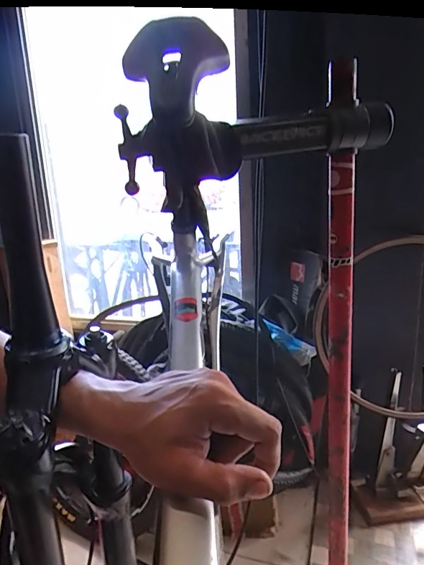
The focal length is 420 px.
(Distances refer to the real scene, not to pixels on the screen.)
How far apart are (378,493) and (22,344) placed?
1565 mm

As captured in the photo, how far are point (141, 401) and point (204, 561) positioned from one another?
0.11 metres

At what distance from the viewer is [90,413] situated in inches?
12.75

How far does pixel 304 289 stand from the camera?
62.59 inches

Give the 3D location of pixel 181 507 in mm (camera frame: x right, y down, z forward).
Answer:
(-20, 149, 277)

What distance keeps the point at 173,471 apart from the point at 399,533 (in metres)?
1.51

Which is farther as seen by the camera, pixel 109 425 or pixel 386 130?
pixel 386 130

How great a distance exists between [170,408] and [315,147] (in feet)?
1.54

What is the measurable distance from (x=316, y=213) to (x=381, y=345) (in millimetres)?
542

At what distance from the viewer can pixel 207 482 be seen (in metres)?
0.27

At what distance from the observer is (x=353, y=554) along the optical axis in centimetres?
136.4

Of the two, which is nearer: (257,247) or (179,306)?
(179,306)

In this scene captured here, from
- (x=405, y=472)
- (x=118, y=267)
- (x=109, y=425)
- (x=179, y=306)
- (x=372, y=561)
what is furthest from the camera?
(x=118, y=267)

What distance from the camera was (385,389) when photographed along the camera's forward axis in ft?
4.89

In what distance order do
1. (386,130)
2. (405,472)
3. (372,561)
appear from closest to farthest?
(386,130) → (372,561) → (405,472)

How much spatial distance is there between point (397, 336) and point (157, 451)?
1357 mm

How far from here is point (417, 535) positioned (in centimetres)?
141.1

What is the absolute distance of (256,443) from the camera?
298 millimetres

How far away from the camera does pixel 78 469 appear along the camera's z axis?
0.47 m

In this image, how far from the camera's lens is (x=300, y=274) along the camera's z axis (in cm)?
160.0

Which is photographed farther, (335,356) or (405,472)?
(405,472)

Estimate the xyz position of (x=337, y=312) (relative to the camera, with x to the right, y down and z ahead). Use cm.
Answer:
(21.5, 5.1, 71.7)

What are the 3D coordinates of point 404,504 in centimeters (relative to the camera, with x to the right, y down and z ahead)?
(67.2, 77.4, 145.7)
